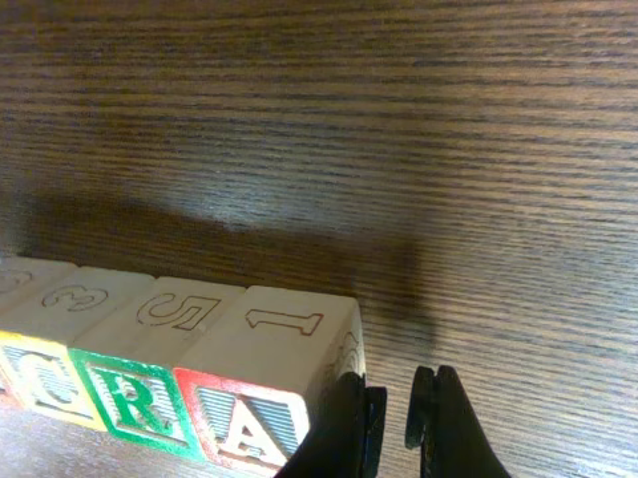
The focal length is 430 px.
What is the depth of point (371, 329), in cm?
10.5
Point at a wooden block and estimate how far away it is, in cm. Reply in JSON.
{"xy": [258, 371], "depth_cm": 8.6}
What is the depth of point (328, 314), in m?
0.098
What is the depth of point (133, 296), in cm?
11.1
